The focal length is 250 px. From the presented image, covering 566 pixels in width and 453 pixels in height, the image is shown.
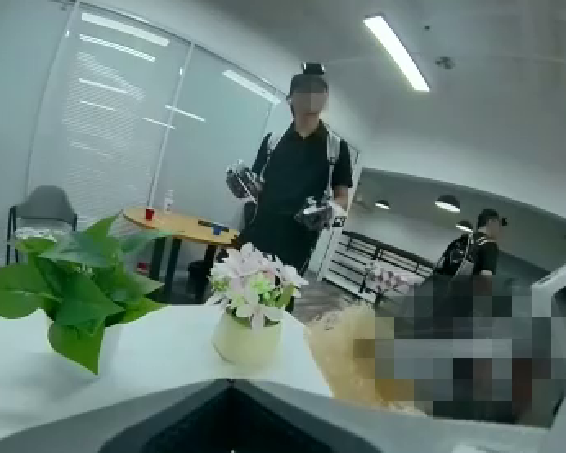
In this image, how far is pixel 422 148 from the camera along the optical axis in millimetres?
3229

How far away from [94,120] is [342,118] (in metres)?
3.022

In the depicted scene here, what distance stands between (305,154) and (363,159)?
3.125 meters

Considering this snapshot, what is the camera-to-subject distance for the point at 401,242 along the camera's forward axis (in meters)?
3.749

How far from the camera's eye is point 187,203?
2247mm

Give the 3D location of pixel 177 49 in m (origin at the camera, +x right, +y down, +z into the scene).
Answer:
(-0.845, -1.606, 1.846)

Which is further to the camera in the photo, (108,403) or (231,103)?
(231,103)

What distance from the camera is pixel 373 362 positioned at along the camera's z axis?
0.173 meters

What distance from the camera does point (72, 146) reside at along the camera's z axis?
146.8cm

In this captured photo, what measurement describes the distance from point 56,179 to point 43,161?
0.179 m

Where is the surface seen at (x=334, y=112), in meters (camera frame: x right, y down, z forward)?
(0.722, -1.534, 3.283)

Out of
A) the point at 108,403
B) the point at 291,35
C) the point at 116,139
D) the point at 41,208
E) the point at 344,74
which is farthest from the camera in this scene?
the point at 344,74

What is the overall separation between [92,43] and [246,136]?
1.654 metres

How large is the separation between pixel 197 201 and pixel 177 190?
0.760 ft

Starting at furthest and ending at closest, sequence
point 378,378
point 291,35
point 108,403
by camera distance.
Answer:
point 291,35, point 108,403, point 378,378

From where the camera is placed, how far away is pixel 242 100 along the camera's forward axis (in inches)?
94.58

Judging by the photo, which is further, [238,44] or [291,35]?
[291,35]

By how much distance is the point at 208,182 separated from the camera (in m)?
2.358

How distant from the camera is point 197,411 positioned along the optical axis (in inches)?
2.69

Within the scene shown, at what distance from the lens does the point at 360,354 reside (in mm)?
178

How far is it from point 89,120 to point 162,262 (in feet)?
4.411

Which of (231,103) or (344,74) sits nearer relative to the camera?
(231,103)

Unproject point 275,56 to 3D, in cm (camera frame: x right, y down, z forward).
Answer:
(-0.9, -183.9, 246.6)
